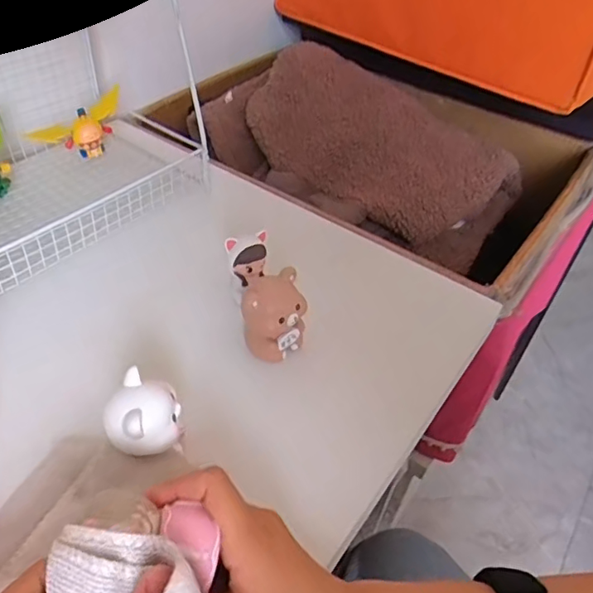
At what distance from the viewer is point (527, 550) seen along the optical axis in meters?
1.06

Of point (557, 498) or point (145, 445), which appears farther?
point (557, 498)

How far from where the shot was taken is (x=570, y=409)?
1.27 metres

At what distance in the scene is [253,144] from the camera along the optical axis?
72.6cm

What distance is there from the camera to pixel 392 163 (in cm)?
67.4

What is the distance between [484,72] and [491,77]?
12 mm

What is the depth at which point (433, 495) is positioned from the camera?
3.646 feet

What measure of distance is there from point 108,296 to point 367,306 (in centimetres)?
24.4

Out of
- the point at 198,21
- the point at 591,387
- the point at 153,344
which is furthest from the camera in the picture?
the point at 591,387

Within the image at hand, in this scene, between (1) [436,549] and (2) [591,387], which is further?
(2) [591,387]

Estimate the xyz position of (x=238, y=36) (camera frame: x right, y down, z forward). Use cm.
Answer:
(-9.8, -44.6, 92.5)

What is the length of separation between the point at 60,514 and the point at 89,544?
9.5 centimetres

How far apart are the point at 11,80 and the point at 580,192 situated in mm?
662

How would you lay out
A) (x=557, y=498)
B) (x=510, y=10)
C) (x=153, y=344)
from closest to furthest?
1. (x=153, y=344)
2. (x=510, y=10)
3. (x=557, y=498)

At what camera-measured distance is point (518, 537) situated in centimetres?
107.2

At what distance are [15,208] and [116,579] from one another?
419 mm

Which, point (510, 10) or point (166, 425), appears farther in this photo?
point (510, 10)

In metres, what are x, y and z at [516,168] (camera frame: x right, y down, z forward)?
(0.295, -0.171, 0.725)

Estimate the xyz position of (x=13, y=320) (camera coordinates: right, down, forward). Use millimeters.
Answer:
(-233, 19, 444)

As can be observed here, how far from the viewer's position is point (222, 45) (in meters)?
0.94

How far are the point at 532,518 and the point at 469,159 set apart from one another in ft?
2.61

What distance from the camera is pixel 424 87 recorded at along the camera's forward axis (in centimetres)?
83.7

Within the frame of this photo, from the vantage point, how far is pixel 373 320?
1.759ft
